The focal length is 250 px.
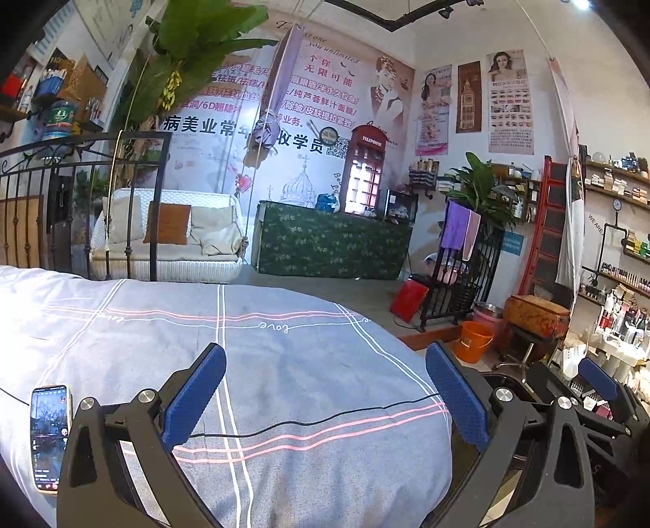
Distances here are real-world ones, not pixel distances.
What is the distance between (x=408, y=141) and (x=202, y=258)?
10.621 feet

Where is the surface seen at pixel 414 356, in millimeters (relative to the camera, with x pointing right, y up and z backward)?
(177, -165, -460)

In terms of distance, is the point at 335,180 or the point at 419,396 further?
the point at 335,180

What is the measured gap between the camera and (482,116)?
2.079 meters

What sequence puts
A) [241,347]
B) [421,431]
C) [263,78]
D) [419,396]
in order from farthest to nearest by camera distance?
[263,78]
[241,347]
[419,396]
[421,431]

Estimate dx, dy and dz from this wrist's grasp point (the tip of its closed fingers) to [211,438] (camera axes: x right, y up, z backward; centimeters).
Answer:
(-12.3, -14.0, -7.2)

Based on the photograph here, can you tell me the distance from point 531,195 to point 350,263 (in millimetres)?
2119

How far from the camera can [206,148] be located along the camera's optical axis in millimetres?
2222

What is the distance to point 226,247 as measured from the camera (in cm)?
157.5

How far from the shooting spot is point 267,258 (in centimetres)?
247.4

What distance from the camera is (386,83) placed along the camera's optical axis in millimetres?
2829

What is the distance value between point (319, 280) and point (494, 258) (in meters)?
1.855

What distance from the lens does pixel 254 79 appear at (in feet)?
7.028

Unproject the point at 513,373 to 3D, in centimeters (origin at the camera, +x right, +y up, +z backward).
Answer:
(147.1, -78.4, -144.1)

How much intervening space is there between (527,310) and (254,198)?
2795mm

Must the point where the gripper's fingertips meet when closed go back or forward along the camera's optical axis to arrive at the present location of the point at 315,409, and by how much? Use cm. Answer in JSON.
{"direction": "forward", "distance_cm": 15.6}

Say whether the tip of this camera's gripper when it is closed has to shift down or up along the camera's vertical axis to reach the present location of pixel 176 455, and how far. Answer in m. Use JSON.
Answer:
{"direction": "down", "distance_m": 0.145}

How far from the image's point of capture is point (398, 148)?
3.213 meters

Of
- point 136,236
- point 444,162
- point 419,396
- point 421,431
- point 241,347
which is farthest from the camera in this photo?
point 444,162

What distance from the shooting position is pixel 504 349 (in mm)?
1755

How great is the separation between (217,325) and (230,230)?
54.02 inches

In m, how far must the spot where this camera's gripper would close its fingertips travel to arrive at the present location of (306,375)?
0.271

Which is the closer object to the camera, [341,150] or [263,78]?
[263,78]

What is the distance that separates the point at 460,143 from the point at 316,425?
127.86 inches

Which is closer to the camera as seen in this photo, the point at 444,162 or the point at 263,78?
the point at 263,78

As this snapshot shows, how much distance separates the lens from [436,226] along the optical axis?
2.813 meters

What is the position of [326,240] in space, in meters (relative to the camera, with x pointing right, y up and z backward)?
(0.003, 0.356, -2.675)
